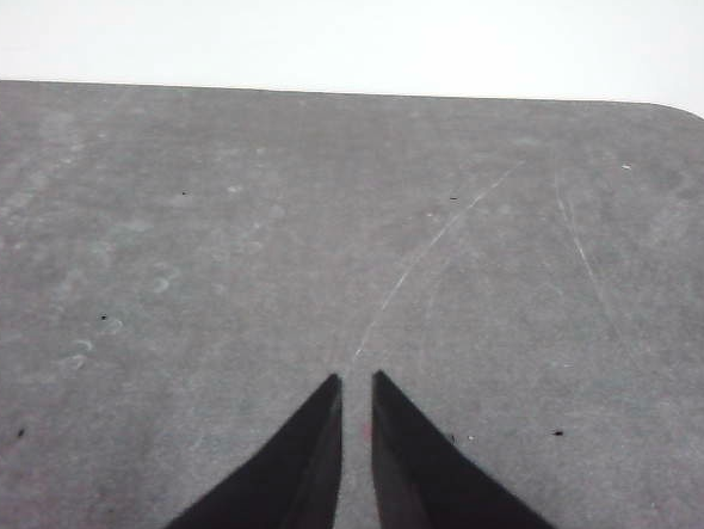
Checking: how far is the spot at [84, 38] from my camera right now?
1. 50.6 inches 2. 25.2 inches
2
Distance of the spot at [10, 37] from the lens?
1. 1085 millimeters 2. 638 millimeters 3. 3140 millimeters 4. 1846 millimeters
2
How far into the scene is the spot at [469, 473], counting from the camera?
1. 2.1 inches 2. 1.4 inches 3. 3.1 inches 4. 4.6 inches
3
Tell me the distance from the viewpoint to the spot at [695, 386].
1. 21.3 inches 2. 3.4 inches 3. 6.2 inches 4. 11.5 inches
4
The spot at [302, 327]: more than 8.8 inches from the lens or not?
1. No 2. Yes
2
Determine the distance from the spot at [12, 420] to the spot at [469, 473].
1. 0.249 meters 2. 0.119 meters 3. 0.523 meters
1
